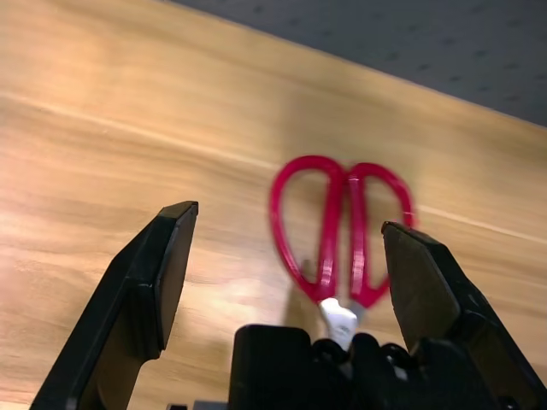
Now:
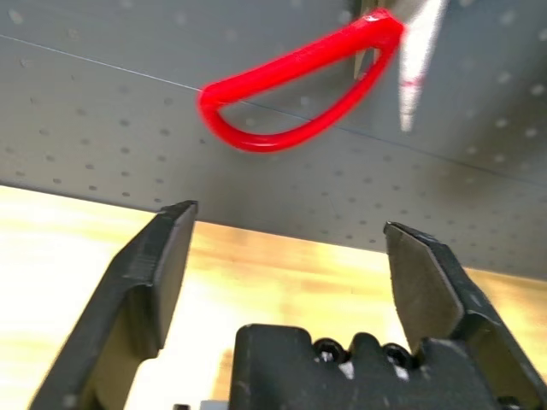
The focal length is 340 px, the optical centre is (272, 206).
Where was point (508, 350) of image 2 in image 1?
on the gripper
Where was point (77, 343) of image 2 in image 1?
on the gripper
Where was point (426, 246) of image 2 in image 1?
on the gripper
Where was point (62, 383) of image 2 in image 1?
on the gripper
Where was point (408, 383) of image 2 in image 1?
on the gripper
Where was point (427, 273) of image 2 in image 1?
on the gripper
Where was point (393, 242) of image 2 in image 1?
on the gripper
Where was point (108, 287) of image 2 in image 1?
on the gripper
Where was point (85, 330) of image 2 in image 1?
on the gripper
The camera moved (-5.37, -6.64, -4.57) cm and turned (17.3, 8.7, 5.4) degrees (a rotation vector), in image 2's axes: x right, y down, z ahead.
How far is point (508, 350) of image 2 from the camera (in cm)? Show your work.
Same point in image 1: it moves with the camera, so can't triangulate
Depth by eye ≈ 7.0 cm
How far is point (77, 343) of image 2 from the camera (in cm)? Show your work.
Same point in image 1: it moves with the camera, so can't triangulate
Depth by eye ≈ 6.3 cm
